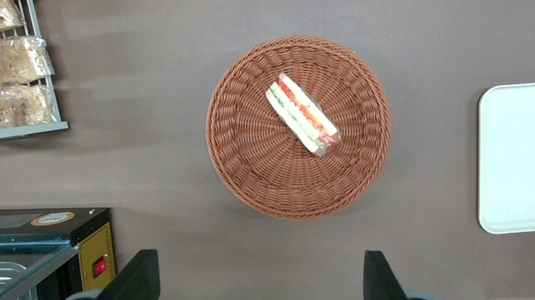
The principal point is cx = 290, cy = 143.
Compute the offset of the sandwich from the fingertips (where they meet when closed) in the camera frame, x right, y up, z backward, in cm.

(3.3, 9.6, -34.1)

